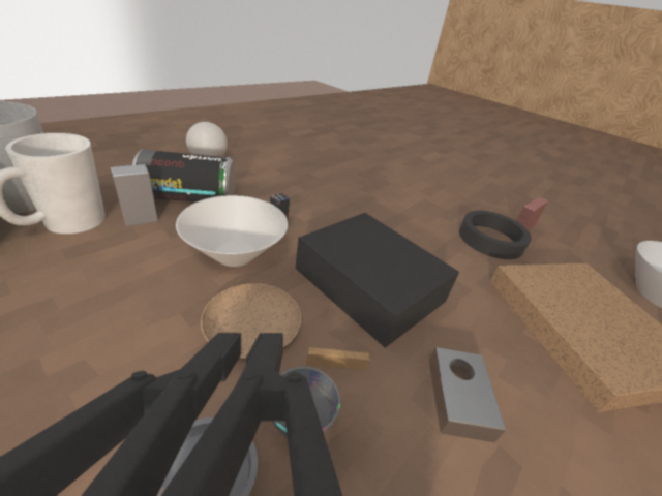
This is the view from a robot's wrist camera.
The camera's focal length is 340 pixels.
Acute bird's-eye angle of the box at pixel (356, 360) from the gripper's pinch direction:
0°
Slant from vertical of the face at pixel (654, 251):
26°
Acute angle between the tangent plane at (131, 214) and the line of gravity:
0°
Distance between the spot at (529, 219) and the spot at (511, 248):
9.1 cm
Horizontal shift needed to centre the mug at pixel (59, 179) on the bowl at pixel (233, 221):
20.7 cm
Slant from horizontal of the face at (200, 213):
52°
